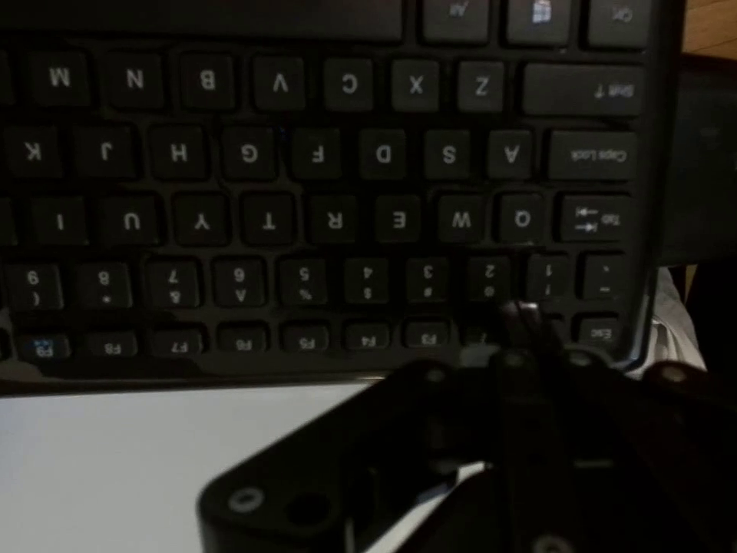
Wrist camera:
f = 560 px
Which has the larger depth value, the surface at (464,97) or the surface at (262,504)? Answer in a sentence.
It would be the surface at (464,97).
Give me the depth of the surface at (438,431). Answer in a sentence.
I'd say 119 millimetres.
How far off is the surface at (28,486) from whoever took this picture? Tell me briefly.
Close to 207 millimetres.
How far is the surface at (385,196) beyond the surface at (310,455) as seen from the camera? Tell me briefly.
By about 70 millimetres.
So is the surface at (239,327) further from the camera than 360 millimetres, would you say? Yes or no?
no
